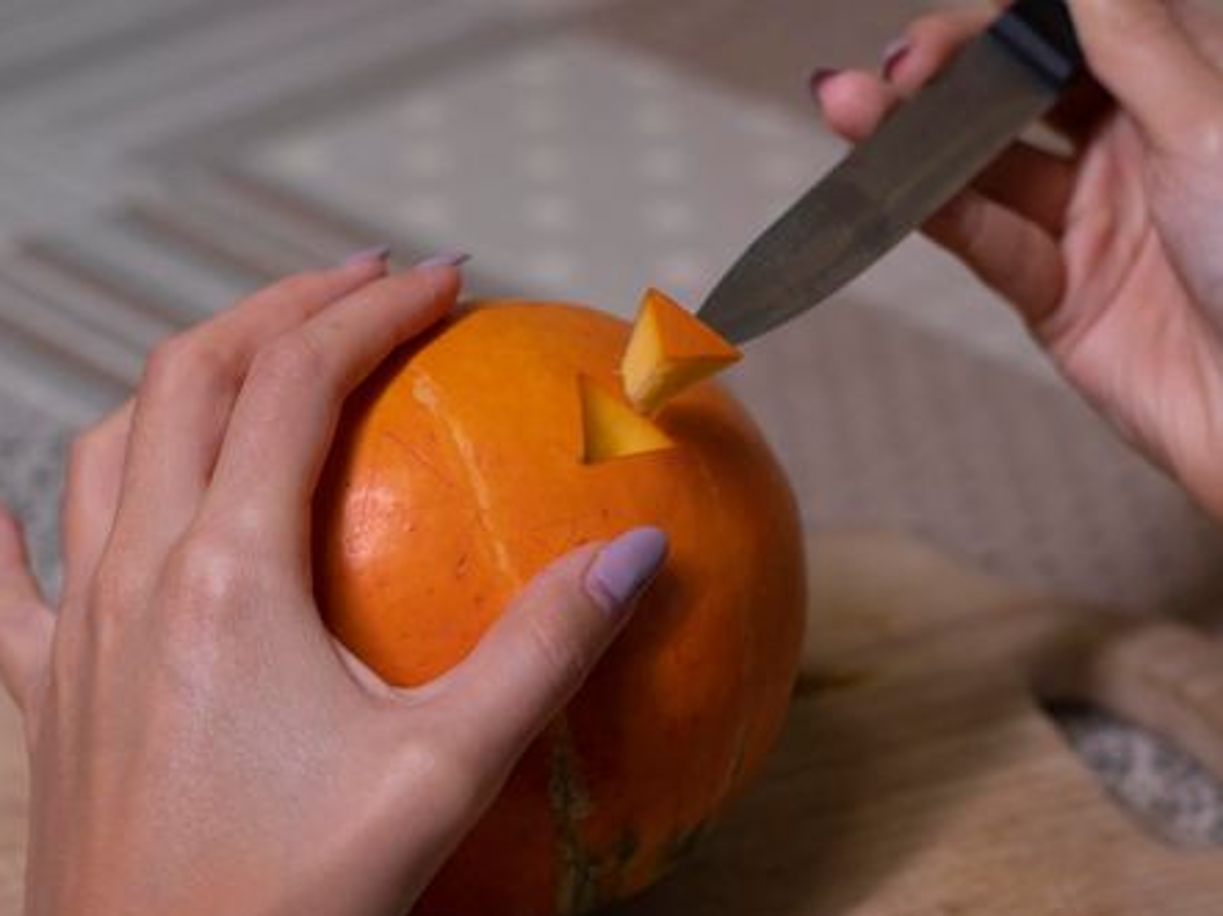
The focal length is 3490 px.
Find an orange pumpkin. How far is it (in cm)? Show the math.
Position in the image: (504, 518)
Edges: (477, 308), (654, 878)
Size in the image = √((654 - 477)² + (878 - 308)²) = 597 px
True size ≈ 14.5 cm
Distance = focal length × true size / size in the image = 3490 × 14.5 / 597 = 84.8 cm
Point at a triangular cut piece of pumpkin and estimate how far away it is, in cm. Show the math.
Position in the image: (670, 352)
Edges: (623, 391), (701, 322)
Size in the image = √((701 - 623)² + (391 - 322)²) = 104 px
True size ≈ 2.5 cm
Distance = focal length × true size / size in the image = 3490 × 2.5 / 104 = 83.9 cm
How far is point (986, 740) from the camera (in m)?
1.01
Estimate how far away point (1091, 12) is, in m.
0.96
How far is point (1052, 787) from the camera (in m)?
0.99
